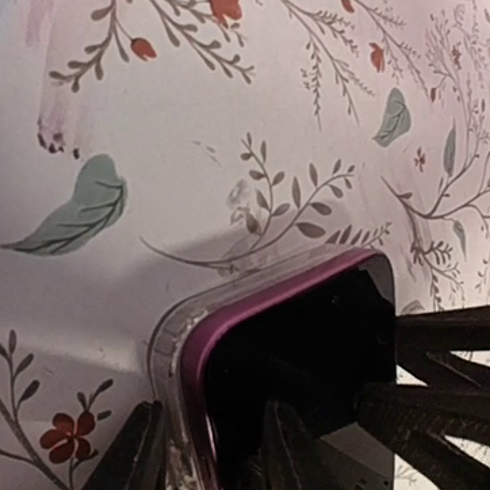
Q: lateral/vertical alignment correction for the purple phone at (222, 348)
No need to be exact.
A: Just 0.00 m to the right and 0.02 m up.
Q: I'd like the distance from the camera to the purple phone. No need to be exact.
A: 0.09 m.
